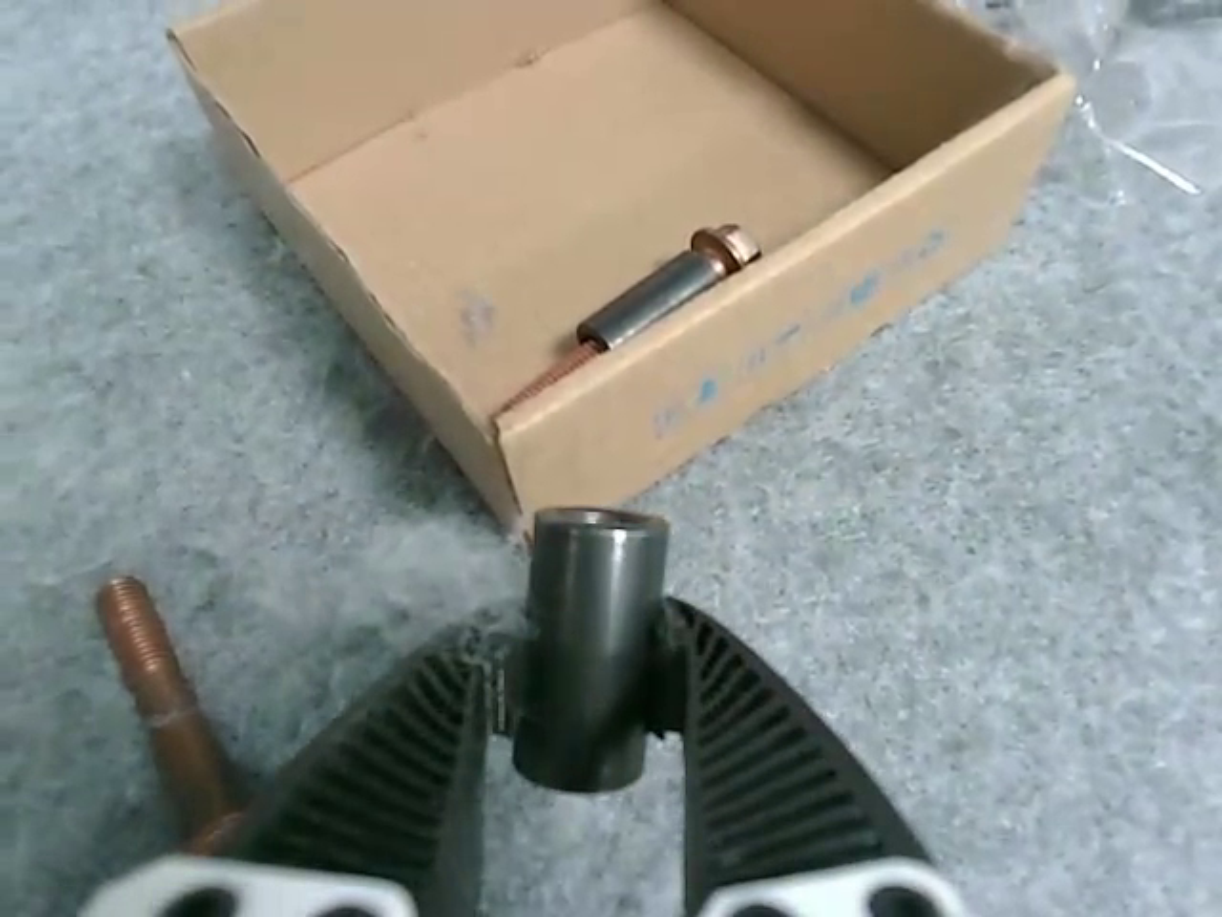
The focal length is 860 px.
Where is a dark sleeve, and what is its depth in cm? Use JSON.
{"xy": [594, 554], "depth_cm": 11.9}
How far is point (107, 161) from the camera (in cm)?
26.2
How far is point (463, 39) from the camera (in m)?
0.255
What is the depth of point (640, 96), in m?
0.266
